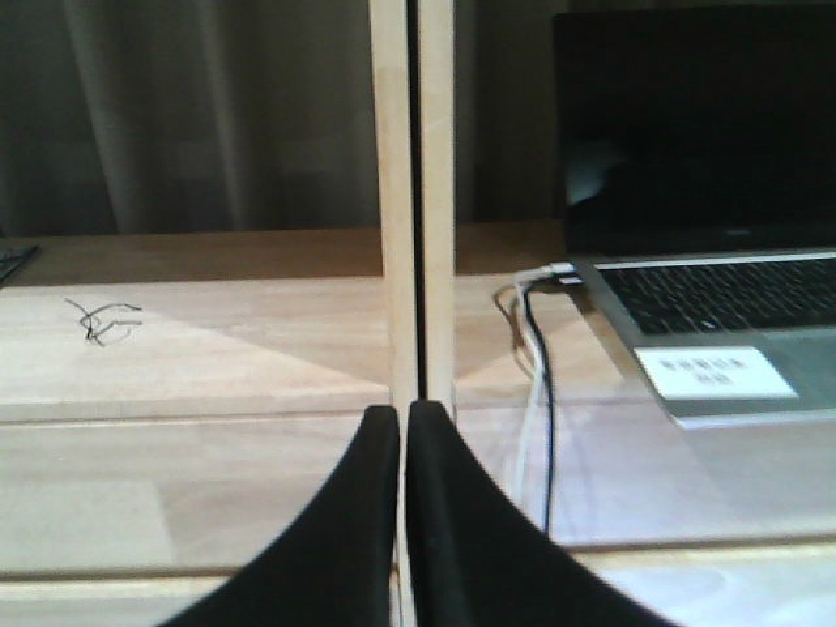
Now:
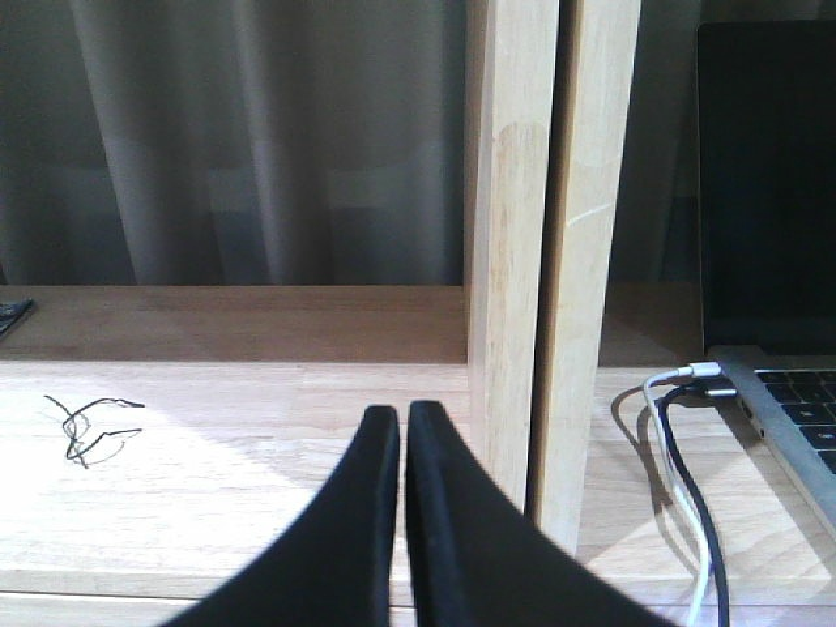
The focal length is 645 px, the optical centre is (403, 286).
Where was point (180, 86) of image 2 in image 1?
[154, 69]
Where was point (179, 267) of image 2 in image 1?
[156, 223]
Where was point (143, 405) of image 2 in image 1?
[140, 308]
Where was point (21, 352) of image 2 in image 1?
[34, 281]
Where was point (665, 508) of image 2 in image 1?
[520, 348]
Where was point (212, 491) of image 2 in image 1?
[200, 354]
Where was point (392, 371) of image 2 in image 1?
[333, 282]
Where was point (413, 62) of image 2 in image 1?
[346, 47]
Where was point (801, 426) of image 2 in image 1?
[620, 296]
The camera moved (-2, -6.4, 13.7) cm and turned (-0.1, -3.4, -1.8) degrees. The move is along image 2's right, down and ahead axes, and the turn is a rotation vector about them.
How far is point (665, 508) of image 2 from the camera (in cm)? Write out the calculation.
Match in image 1: (520, 348)
Lens distortion: small
With the camera's turn undone = (520, 348) rotated by (0.1, 3.4, 1.8) degrees = (558, 352)
Shift in y = 352 - 508 = -156 px
Pixels from centre = 352 - 286 = 66 px
Depth = (focal length · move down - pixels from centre · move ahead) / shift = (645 · (-6.4) - 66 · 13.7) / (-156) = (-4128 - 904.2) / (-156) = -5032.2 / (-156) = 32.3 cm
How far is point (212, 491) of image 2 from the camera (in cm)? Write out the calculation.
Match in image 1: (200, 354)
Lens distortion: small
With the camera's turn undone = (200, 354) rotated by (0.1, 3.4, 1.8) degrees = (239, 346)
Shift in y = 346 - 491 = -145 px
Pixels from centre = 346 - 286 = 60 px
Depth = (focal length · move down - pixels from centre · move ahead) / shift = (645 · (-6.4) - 60 · 13.7) / (-145) = (-4128 - 822) / (-145) = -4950 / (-145) = 34.1 cm
